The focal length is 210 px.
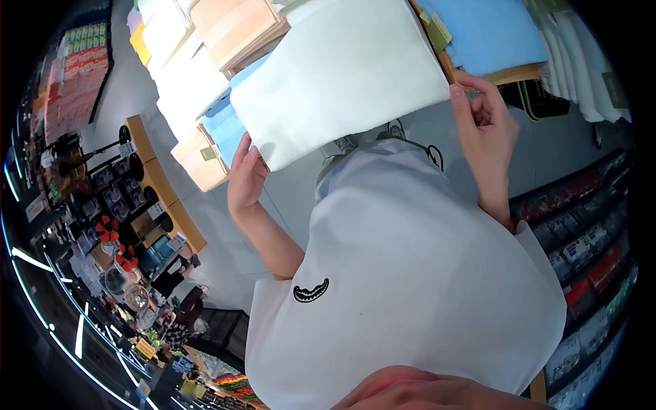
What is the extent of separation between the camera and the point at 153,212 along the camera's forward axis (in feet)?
5.735

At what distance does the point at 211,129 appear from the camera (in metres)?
0.472

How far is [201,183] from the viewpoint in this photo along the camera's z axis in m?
0.588

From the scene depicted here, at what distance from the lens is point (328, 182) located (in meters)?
0.587

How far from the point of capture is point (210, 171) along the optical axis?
55.5 centimetres

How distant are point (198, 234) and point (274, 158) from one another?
2.452 meters

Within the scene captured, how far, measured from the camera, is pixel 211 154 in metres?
0.519

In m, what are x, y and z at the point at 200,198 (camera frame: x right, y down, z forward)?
(-1.336, -0.159, 2.003)

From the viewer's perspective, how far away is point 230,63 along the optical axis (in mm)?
281

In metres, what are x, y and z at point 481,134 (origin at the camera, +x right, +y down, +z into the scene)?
(0.180, -0.089, 0.176)

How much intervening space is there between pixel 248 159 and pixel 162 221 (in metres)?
2.725

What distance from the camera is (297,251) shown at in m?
0.475

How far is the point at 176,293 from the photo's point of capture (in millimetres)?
2537

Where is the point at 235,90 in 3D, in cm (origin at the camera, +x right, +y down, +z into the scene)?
(-15.5, -21.7, 30.2)

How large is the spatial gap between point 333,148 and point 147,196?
2.141 metres
